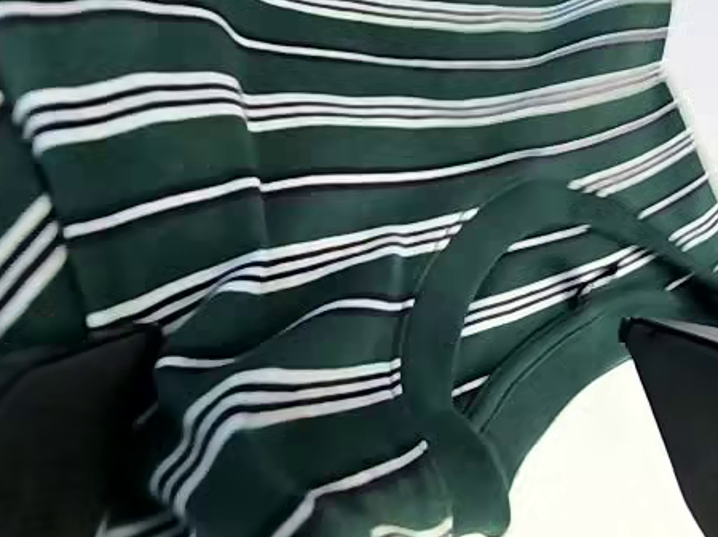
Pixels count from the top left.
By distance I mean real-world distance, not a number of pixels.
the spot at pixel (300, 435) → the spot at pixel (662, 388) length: 7.0 centimeters.
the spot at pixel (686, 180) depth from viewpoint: 21.2 centimeters.
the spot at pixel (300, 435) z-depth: 10.2 centimeters.
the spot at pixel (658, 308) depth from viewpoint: 18.2 centimeters.
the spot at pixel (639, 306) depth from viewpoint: 17.9 centimeters.
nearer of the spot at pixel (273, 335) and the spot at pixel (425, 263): The spot at pixel (273, 335).
